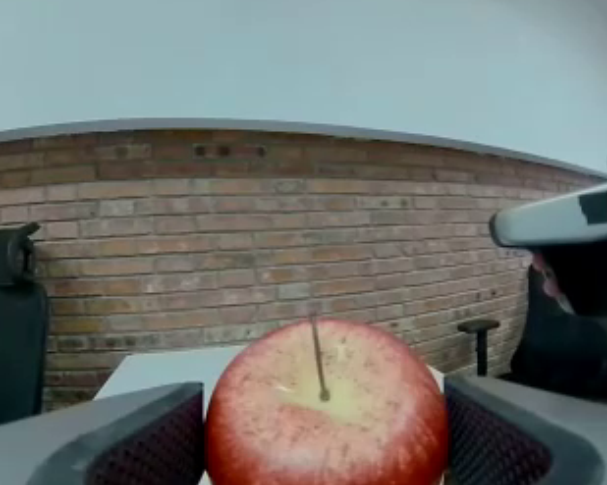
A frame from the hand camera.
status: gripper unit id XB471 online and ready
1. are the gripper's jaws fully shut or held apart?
they're held apart, with something between them.
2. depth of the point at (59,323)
Roughly 76.3 centimetres.
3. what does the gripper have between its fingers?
a red apple
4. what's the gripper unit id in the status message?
the gripper unit id is XB471.
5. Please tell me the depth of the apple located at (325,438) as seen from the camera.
Roughly 6.0 centimetres from the viewpoint.
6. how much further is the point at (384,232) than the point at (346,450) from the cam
About 99.7 centimetres.
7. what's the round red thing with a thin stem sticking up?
it's an apple.
